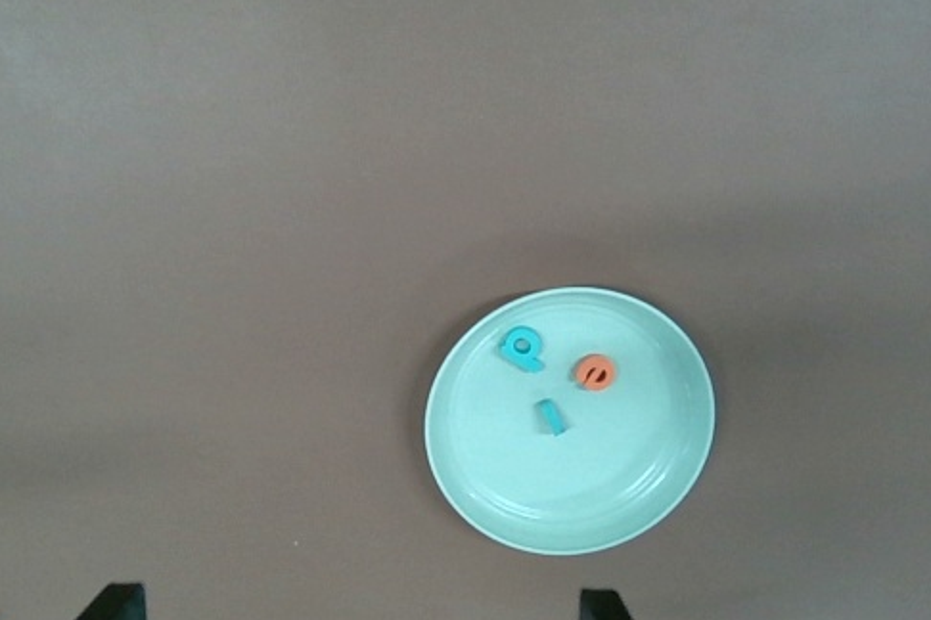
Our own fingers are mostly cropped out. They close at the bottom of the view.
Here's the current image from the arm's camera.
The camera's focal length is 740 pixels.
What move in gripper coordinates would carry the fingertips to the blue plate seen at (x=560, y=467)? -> Right by 0.117 m, down by 0.079 m, forward by 0.366 m.
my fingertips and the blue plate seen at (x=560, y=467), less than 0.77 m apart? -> Yep.
